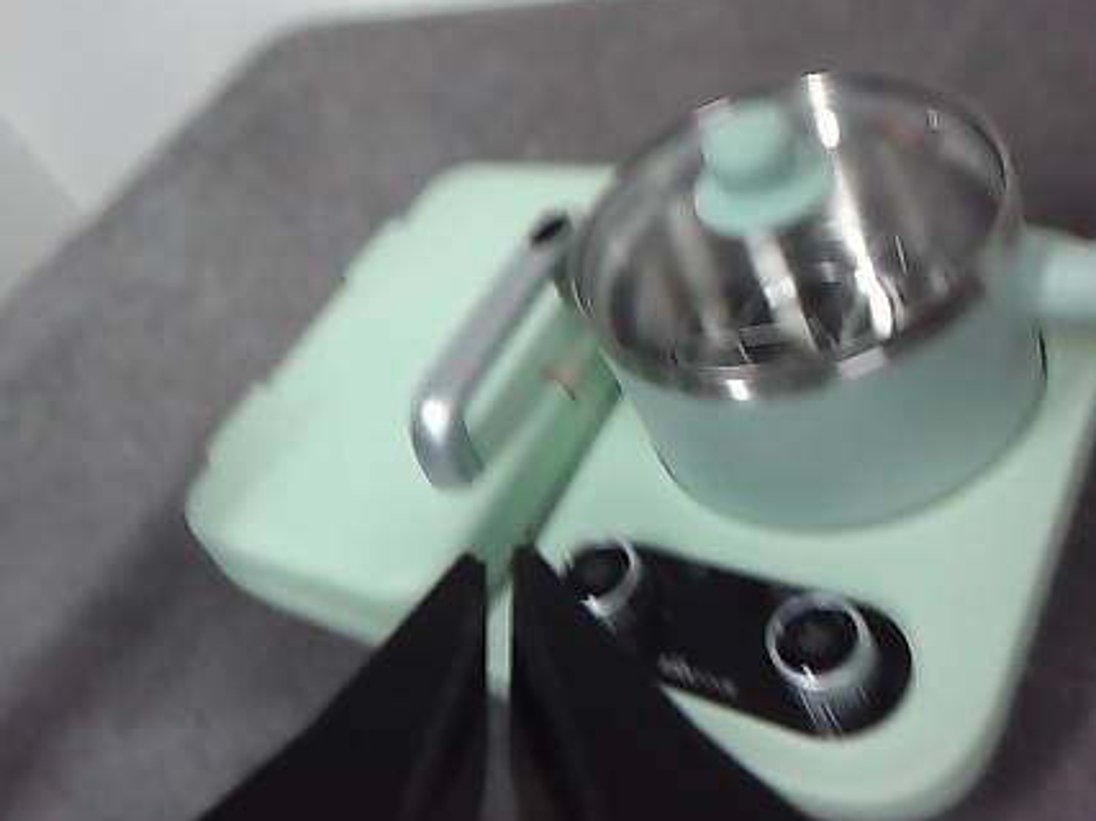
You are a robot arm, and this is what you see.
Query: Confirm or deny: the lid is wider than 20 centimeters.
Result: nope
Query: Give the true size of the lid along its longest axis. Round it.
Result: 15 centimeters
Query: Measure the width of the knob near (817, 637) from the image. Round it.
Result: 3 centimeters
